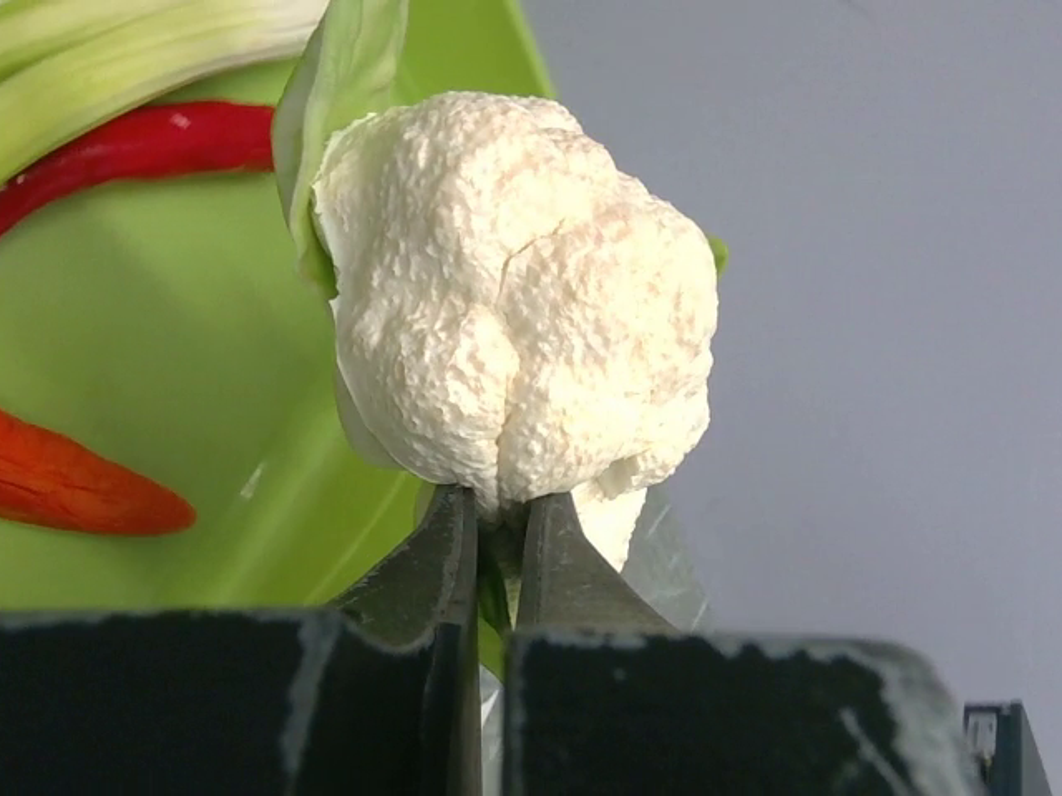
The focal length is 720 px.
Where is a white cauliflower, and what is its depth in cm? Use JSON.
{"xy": [521, 307], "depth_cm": 11.7}
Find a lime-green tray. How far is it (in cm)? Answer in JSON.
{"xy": [131, 324], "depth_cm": 25.8}
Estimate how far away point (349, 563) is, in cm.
28.6
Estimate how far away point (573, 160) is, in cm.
12.1
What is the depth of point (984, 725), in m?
0.559
